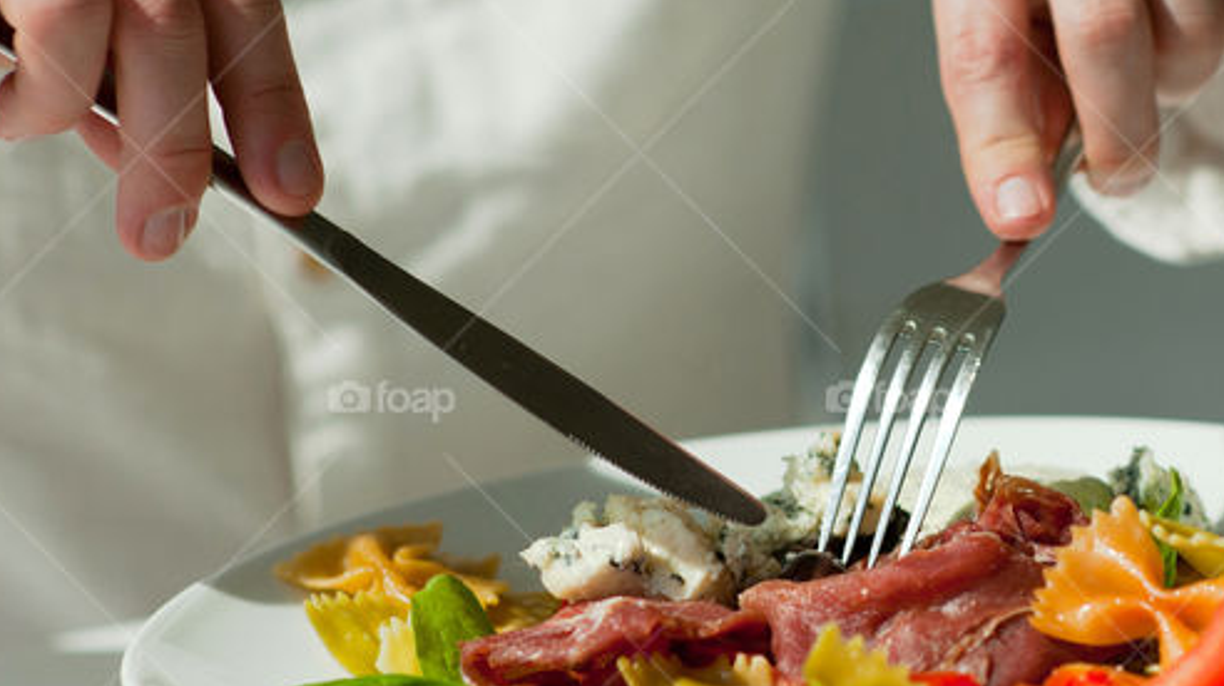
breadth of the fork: 2.4 cm
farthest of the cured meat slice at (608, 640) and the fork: the fork
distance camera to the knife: 68.6 cm
